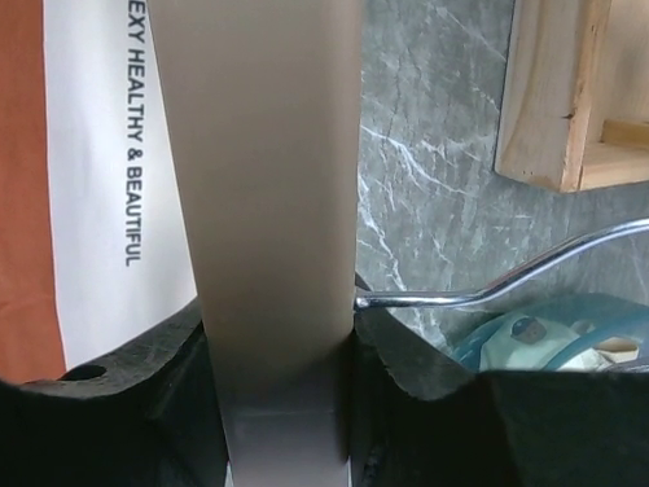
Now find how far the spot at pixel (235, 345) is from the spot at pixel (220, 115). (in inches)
1.7 inches
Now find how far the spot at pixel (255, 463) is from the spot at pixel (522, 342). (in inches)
11.2 inches
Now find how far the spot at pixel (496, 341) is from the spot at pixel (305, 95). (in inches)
12.8 inches
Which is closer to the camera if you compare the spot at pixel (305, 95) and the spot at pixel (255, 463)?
The spot at pixel (305, 95)
